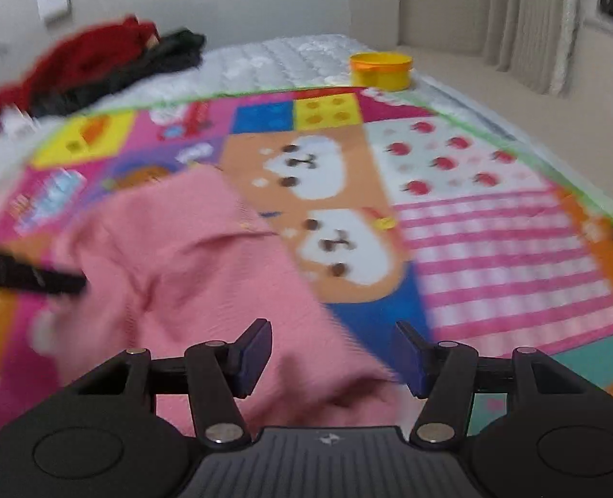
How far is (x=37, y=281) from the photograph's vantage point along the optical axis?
0.166 metres

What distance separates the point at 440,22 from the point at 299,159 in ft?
4.295

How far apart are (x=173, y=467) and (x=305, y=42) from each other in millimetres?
1179

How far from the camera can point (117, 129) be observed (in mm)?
548

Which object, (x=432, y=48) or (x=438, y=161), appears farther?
(x=432, y=48)

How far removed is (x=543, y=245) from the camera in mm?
288

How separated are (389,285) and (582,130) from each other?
0.992 meters

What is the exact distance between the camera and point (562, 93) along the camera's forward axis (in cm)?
101.9

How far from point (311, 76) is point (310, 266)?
1.854ft

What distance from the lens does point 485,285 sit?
26.5cm

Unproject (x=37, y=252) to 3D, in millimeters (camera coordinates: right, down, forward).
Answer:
(-319, 6, 338)

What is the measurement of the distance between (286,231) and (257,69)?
24.75 inches

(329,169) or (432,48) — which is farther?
(432,48)

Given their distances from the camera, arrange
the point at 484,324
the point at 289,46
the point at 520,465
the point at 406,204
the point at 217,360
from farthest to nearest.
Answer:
the point at 289,46 > the point at 406,204 > the point at 484,324 > the point at 217,360 > the point at 520,465

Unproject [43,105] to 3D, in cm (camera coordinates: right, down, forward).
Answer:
(-75.0, -39.6, 74.9)

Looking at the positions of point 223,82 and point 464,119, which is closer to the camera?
point 464,119

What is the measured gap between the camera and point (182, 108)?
0.571 m

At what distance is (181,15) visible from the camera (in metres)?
1.059

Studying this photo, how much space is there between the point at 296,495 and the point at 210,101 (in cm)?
63.2

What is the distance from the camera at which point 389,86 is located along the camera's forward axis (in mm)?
592

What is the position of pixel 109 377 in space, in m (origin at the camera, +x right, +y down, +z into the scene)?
(-0.050, 0.033, 0.078)

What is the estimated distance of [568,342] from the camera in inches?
8.64

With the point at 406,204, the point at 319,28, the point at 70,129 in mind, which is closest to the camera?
the point at 406,204
